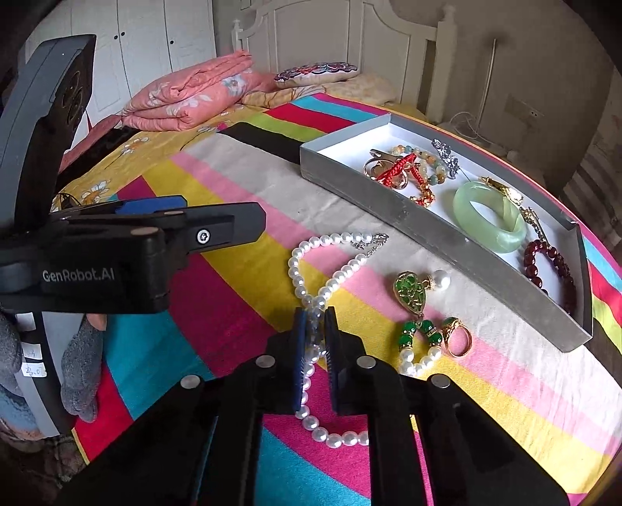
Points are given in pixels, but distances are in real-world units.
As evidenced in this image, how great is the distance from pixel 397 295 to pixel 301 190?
122mm

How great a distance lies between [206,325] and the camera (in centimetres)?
12.8

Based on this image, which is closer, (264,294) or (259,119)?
(264,294)

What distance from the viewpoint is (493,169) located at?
20.9 cm

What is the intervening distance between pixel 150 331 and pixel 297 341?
0.105 metres

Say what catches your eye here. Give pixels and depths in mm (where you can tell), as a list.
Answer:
- pendant [412, 292]: 132 mm
- blanket [241, 296]: 140 mm
- necklace [323, 273]
- tray [438, 237]: 145 mm

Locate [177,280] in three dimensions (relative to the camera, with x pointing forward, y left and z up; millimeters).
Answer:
(147, 94, -16)

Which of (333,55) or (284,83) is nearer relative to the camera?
(284,83)

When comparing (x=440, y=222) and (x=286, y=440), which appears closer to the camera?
(x=286, y=440)

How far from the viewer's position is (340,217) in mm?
181

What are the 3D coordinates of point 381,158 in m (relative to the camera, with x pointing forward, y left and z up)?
(0.176, -0.055, 0.079)

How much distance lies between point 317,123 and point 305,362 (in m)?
0.317

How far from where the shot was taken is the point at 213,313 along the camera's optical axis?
0.436 ft

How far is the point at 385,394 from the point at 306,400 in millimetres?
57

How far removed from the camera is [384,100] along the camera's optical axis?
823 millimetres

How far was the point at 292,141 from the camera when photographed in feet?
0.887

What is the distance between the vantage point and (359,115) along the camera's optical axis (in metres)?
0.341

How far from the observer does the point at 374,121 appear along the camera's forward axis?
9.77 inches
